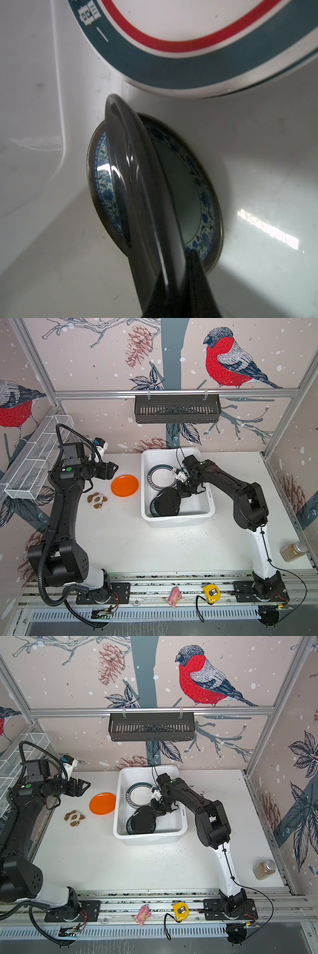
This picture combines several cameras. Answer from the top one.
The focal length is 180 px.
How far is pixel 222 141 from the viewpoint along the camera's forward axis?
0.381 feet

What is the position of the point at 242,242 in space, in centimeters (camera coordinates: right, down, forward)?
(6.4, 5.9, 12.9)

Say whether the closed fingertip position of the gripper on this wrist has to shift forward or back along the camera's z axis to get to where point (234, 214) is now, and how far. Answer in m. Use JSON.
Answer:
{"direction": "forward", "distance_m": 0.032}

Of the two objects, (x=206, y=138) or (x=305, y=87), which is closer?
(x=305, y=87)

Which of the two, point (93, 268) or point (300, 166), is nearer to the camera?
point (300, 166)

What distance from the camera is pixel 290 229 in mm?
104

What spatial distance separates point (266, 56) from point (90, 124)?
0.165 meters

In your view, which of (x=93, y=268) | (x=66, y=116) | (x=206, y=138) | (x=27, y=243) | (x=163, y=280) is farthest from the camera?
(x=93, y=268)

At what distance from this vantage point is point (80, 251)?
0.758 ft

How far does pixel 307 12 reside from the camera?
5.5 cm

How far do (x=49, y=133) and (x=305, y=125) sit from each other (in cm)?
19.2

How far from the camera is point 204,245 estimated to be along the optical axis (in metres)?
0.139

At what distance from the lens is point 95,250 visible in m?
0.237

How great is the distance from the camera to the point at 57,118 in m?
0.170

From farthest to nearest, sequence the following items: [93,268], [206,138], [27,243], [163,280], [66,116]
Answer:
[93,268], [27,243], [66,116], [206,138], [163,280]

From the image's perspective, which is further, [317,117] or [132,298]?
[132,298]

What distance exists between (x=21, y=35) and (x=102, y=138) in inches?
3.23

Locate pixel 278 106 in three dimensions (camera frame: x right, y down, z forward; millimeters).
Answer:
(65, -27, 89)

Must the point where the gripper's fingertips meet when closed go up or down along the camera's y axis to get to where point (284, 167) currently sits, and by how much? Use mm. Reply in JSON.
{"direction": "up", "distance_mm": 44}

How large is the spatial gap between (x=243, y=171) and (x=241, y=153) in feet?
0.039

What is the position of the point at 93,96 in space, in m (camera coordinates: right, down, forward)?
(-0.060, -0.055, 0.177)

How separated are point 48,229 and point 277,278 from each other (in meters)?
0.218

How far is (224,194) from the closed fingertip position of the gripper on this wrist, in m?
0.055

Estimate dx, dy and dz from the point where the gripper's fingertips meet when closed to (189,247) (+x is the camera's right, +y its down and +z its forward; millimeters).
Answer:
(15, 20, 53)

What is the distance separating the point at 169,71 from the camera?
3.81 inches

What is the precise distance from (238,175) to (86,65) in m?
0.152

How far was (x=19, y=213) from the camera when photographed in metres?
0.180
